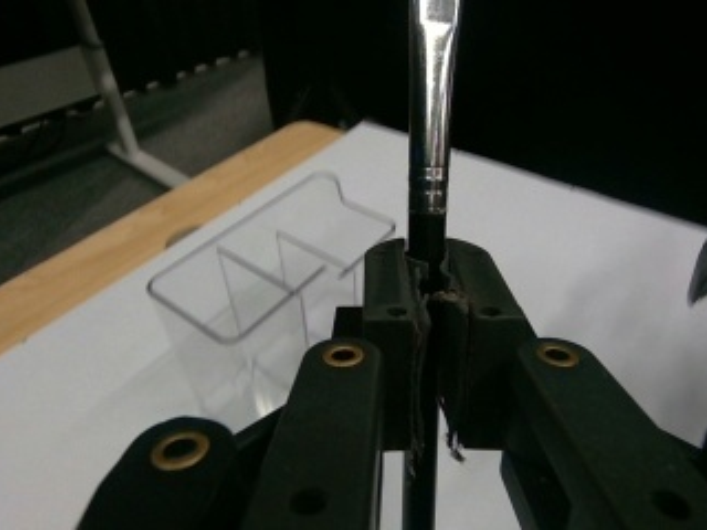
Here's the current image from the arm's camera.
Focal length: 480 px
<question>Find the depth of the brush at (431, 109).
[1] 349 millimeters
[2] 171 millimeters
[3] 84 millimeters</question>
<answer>3</answer>
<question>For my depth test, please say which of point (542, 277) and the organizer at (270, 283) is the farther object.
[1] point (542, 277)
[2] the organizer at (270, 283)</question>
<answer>1</answer>
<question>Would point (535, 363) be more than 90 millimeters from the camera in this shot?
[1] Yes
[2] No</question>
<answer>2</answer>
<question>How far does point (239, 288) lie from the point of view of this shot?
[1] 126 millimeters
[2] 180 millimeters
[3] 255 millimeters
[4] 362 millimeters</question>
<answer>3</answer>
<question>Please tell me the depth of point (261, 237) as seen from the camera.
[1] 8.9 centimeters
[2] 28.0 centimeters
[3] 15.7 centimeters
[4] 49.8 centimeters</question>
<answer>2</answer>
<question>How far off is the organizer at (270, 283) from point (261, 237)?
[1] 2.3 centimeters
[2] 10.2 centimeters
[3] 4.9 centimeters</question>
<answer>3</answer>
